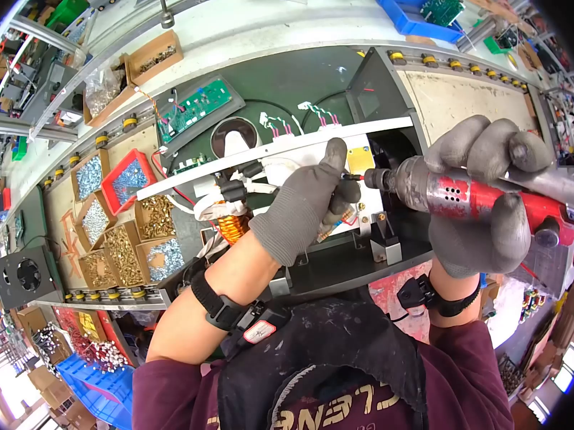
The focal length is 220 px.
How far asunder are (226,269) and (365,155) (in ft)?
0.798

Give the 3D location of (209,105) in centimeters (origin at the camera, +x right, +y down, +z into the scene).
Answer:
(-18.0, -26.3, 45.6)

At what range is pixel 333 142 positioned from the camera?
204 millimetres

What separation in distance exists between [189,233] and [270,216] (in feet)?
1.320

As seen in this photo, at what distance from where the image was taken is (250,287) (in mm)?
213

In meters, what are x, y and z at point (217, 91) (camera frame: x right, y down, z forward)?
(-0.165, -0.304, 0.459)

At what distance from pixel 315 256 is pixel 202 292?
0.335 metres

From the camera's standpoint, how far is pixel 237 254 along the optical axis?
204mm

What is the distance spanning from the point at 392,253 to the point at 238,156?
0.816 feet

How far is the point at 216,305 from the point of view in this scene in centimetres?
19.8

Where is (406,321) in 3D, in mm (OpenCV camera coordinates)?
(386, 334, 569)

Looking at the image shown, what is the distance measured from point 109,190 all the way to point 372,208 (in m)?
0.781

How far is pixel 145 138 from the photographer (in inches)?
23.00

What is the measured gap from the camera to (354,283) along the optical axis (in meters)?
0.282

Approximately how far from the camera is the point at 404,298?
21.4 cm

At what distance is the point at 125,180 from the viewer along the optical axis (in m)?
0.589

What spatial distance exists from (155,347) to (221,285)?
4.84 inches

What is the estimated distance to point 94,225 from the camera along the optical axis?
0.608 m
